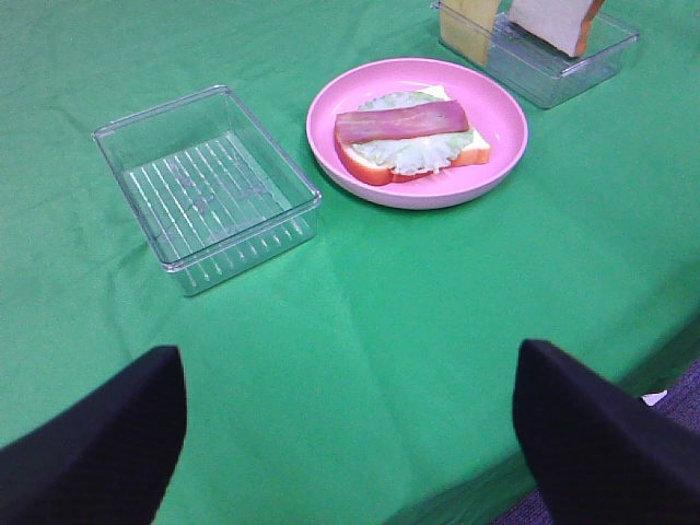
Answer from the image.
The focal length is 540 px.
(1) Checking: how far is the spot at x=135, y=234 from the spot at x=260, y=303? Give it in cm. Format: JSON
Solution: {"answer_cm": 13.8}
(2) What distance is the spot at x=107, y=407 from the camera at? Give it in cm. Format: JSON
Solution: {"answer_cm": 8.9}
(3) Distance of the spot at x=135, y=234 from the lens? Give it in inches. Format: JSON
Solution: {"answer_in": 18.6}
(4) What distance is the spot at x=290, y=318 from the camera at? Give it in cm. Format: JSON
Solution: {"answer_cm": 41.4}
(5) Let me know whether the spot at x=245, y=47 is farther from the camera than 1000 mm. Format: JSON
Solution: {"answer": false}
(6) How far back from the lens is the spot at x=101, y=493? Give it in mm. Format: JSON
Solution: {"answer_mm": 82}
